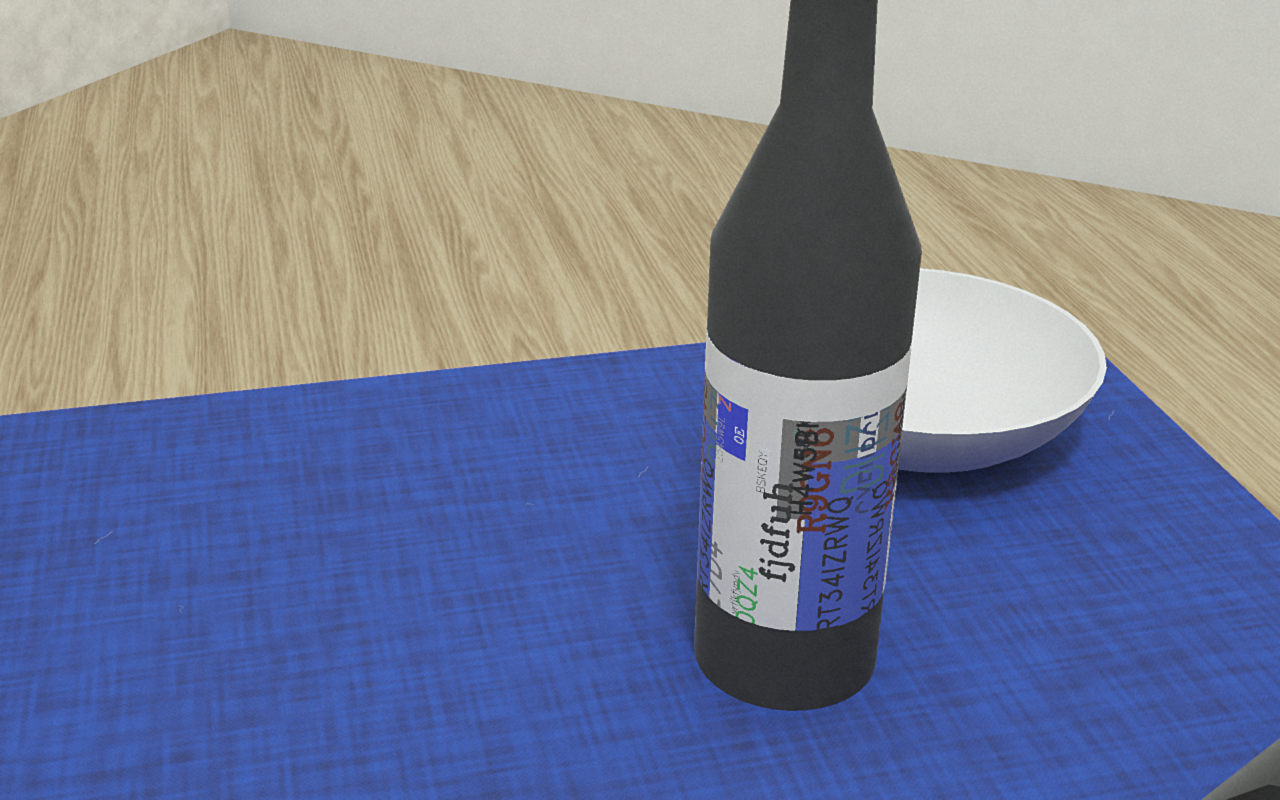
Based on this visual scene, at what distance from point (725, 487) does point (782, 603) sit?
0.167 feet

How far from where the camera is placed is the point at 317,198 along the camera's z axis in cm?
285.2

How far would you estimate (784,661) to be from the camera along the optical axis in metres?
0.625

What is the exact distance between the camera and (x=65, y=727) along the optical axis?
0.622m

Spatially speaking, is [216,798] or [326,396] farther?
[326,396]

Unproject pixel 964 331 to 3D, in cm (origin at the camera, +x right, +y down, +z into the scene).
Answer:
(17.7, -3.7, 87.6)

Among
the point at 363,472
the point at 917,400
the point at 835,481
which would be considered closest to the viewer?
the point at 835,481

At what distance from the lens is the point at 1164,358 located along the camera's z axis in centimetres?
237.0

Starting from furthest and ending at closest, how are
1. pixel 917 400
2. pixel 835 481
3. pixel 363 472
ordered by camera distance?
1. pixel 917 400
2. pixel 363 472
3. pixel 835 481

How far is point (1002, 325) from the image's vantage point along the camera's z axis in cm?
86.7

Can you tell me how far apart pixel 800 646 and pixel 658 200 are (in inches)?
90.23

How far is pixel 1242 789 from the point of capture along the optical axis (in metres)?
0.304

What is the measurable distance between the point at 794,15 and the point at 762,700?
26.9 cm

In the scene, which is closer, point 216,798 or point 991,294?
point 216,798

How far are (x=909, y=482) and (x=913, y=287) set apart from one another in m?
0.235

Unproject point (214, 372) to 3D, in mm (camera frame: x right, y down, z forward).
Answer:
(-608, -39, 2288)

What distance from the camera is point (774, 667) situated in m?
0.627

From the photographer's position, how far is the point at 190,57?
3540 mm

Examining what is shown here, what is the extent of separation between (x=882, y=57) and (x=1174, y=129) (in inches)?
21.79

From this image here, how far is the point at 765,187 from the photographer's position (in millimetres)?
551

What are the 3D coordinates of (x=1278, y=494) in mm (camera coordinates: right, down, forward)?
(817, 121, 2050)

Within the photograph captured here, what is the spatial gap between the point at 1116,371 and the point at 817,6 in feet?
1.427

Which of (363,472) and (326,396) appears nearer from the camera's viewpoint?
(363,472)
